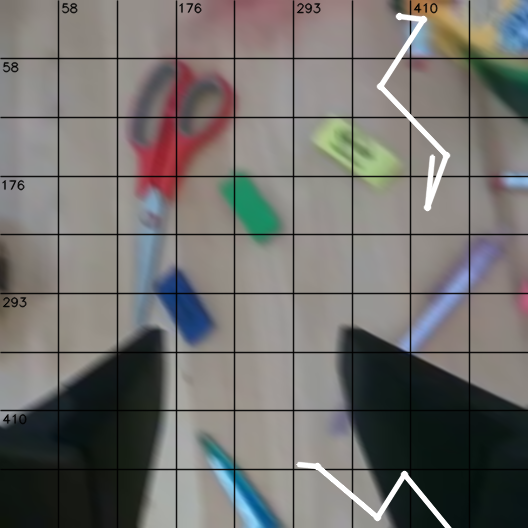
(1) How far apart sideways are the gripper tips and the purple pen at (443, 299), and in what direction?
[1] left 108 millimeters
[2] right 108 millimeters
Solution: [2]
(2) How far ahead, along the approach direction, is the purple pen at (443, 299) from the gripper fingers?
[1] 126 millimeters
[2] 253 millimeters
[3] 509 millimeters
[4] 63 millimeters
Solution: [1]
